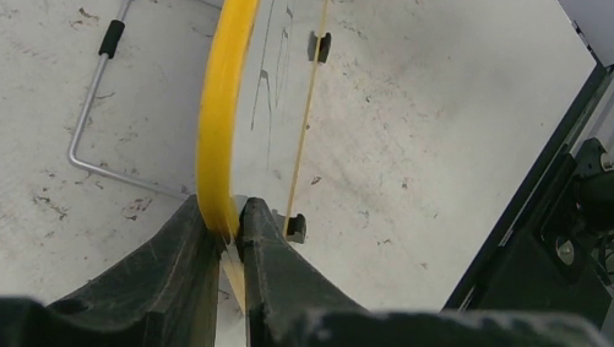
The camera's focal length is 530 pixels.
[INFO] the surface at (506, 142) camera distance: 0.583 metres
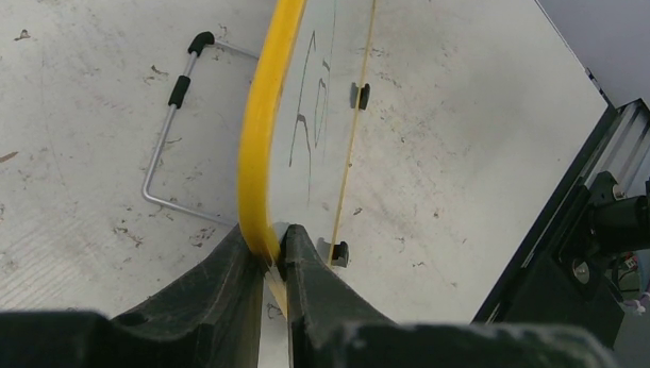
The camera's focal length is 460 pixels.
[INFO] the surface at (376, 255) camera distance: 0.415 metres
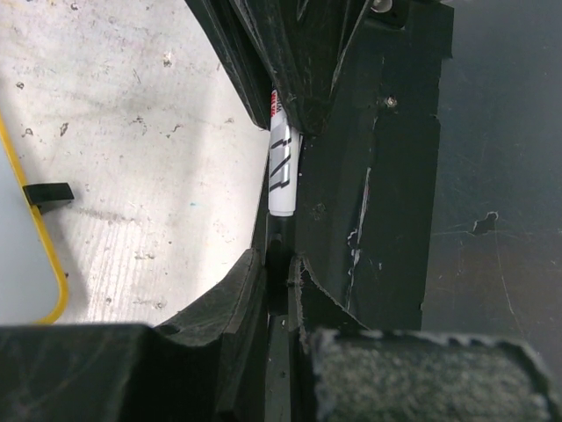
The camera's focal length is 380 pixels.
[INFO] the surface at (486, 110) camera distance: 0.388 metres
